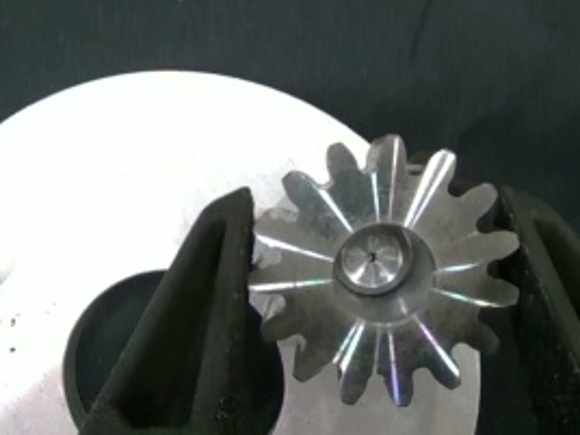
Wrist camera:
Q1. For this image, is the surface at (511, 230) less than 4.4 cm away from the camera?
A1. no

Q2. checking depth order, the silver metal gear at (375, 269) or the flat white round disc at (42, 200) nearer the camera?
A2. Closer: the silver metal gear

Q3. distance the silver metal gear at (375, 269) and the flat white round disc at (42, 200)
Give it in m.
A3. The distance is about 0.084 m.

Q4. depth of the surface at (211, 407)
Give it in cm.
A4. Approximately 7.7 cm.

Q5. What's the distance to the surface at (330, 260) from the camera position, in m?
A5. Looks like 0.106 m.

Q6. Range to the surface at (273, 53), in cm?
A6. 15.6 cm or so.

